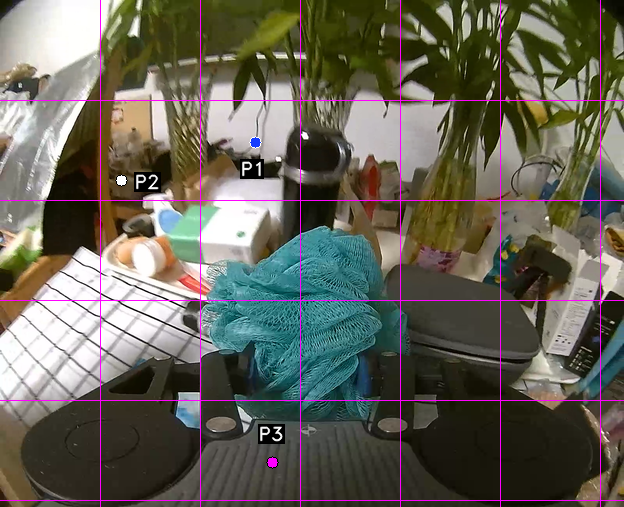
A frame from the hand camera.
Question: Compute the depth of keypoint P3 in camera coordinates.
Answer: About 4.5 cm.

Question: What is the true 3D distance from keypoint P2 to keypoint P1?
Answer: About 49.7 cm.

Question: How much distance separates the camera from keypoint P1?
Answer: About 99.3 cm.

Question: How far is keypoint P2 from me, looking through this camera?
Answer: About 78.9 cm.

